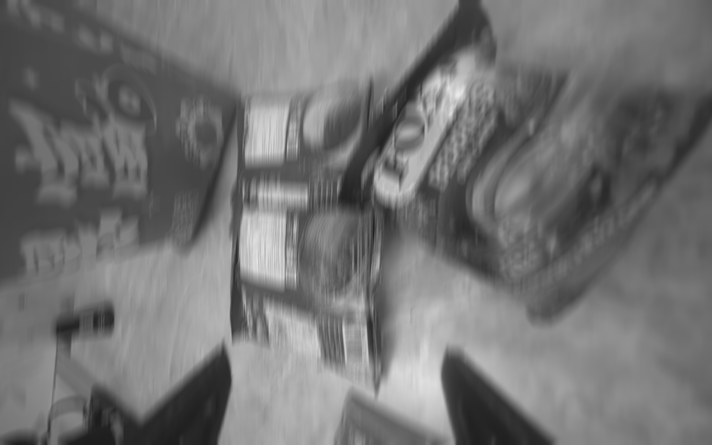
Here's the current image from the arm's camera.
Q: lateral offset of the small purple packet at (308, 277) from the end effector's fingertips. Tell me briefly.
Close to 0.8in left.

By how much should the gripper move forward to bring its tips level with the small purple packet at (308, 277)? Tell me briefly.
Around 3.6in forward.

